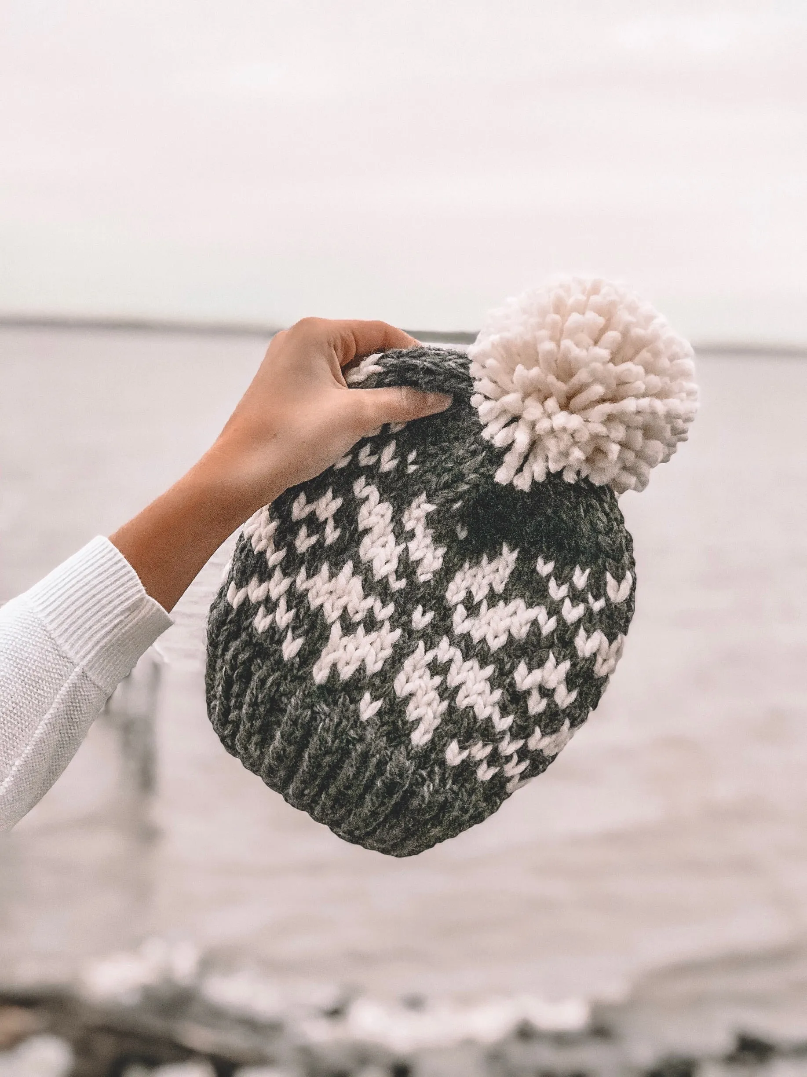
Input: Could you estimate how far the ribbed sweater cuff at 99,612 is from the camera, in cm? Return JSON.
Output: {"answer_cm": 56.8}
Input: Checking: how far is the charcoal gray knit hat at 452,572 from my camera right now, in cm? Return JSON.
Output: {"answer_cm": 59.1}
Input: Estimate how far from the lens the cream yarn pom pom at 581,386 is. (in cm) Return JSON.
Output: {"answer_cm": 56.1}
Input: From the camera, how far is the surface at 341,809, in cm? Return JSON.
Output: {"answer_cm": 60.7}
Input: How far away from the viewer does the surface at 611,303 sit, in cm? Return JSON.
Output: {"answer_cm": 56.2}
